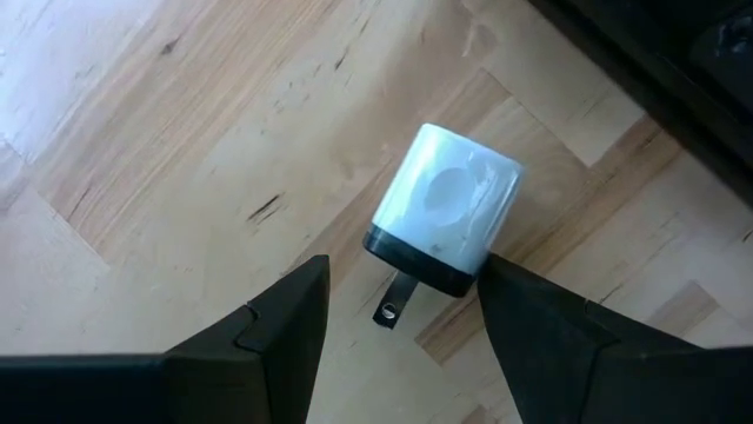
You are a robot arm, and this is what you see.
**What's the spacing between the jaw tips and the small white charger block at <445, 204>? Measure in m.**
around 0.032 m

